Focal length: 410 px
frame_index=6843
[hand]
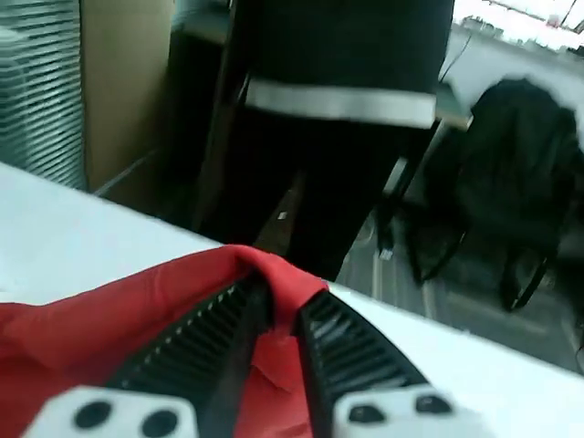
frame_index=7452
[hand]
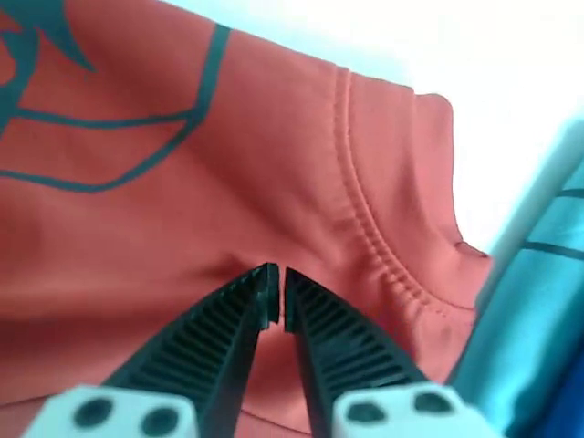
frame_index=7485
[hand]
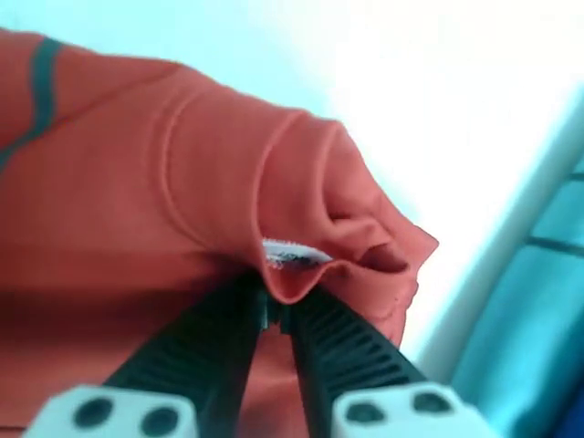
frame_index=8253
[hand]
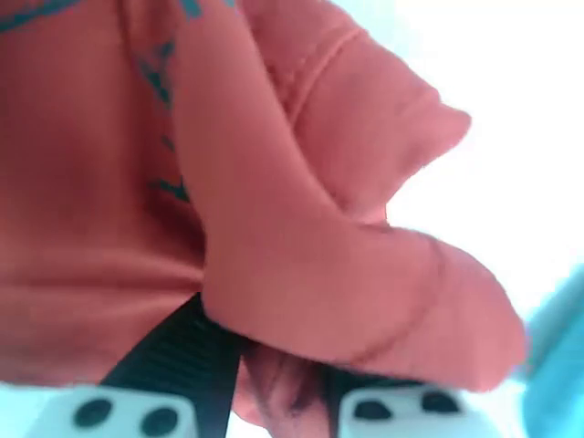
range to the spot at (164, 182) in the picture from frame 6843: 2.02 m
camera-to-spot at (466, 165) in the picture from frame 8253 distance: 0.12 m
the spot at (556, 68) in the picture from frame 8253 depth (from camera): 0.10 m
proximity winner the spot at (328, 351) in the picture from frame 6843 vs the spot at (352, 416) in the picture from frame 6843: the spot at (352, 416) in the picture from frame 6843
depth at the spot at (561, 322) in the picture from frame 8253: 0.14 m
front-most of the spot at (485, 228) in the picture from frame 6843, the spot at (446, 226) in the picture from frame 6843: the spot at (485, 228) in the picture from frame 6843
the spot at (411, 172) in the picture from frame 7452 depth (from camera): 0.13 m
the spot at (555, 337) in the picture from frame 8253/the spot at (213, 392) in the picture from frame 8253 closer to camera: the spot at (213, 392) in the picture from frame 8253
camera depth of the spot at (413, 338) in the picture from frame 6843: 0.54 m
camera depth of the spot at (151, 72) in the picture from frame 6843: 1.67 m
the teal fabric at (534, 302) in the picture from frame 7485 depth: 0.11 m
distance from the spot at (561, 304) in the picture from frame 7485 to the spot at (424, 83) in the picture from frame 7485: 0.07 m
